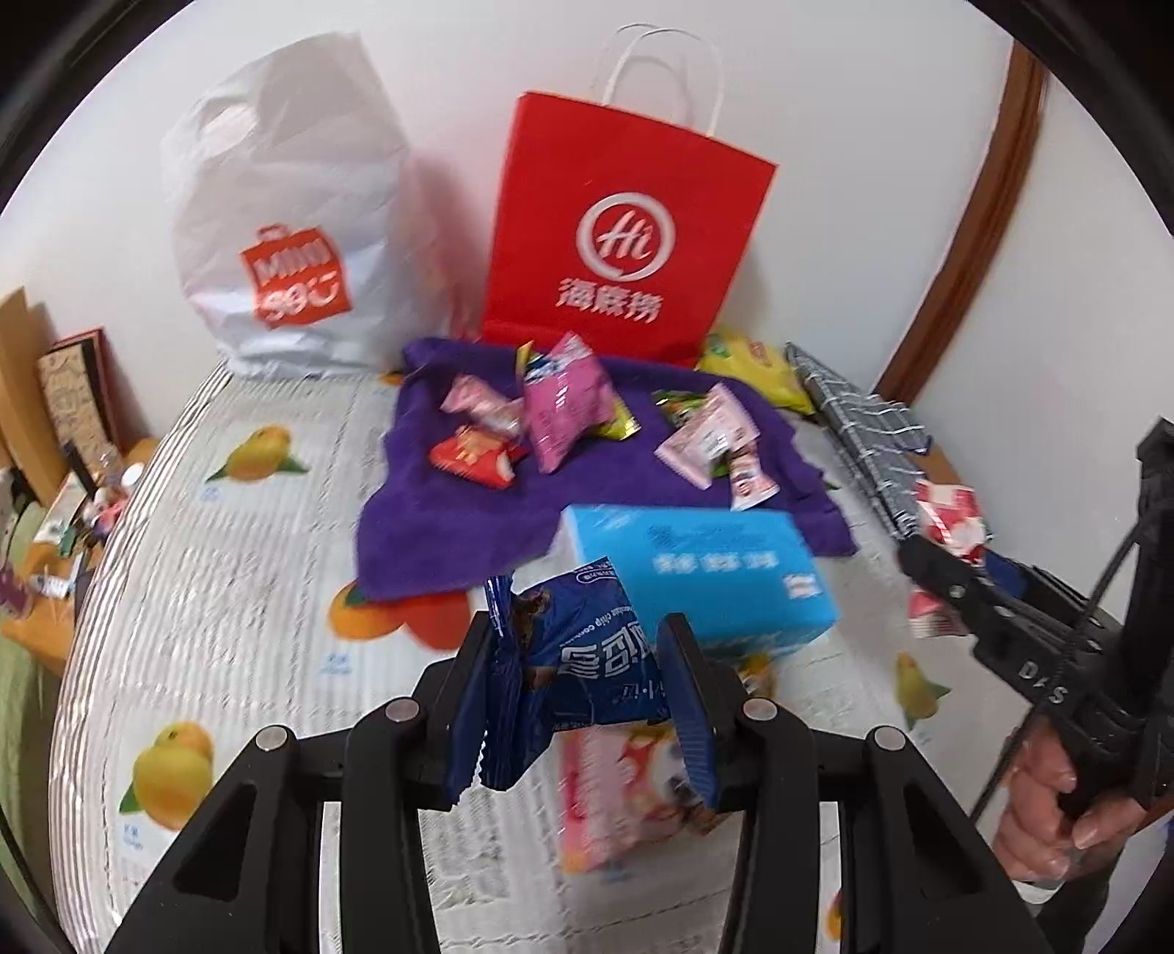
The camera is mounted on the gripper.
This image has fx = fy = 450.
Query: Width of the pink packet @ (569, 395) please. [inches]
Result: 2.9
